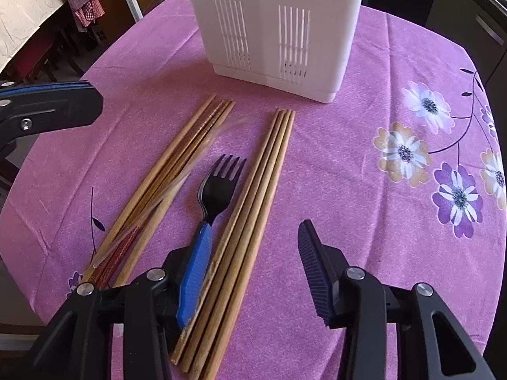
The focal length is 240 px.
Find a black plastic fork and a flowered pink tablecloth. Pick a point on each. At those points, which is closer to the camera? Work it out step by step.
Black plastic fork: at (220, 182), depth ≈ 18.9 cm
Flowered pink tablecloth: at (411, 107), depth ≈ 21.0 cm
Compare the depths: 18.9 < 21.0
Closer: black plastic fork
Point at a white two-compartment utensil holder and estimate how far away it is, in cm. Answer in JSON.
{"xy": [273, 9], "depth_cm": 14.7}
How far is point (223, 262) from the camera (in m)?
0.161
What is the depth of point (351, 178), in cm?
18.3
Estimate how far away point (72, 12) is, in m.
0.779
